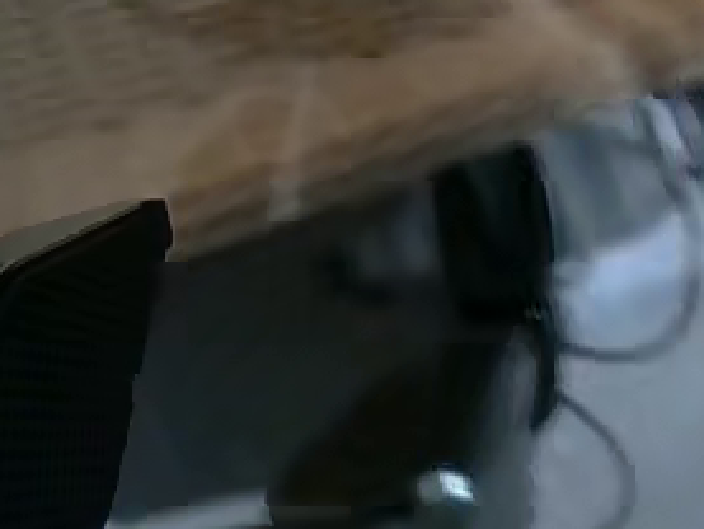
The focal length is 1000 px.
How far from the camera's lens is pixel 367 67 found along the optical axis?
11.39 inches

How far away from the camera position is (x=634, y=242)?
57.7cm

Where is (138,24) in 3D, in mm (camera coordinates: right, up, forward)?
(-59, 68, 285)

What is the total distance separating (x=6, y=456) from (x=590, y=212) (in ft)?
1.716

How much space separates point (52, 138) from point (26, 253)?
214 mm

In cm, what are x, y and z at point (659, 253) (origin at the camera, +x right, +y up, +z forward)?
(18.2, 0.6, 57.6)

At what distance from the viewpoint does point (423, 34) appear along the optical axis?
0.292 m

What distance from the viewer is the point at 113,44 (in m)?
0.286

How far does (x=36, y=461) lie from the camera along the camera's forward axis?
8.6 cm

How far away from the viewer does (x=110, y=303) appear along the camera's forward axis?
99mm

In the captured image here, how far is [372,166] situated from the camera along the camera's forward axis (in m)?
0.264

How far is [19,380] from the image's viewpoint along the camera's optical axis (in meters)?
0.084

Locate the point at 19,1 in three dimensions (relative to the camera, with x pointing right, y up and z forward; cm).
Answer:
(-9.2, 7.4, 28.5)

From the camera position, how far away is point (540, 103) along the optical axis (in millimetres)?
261
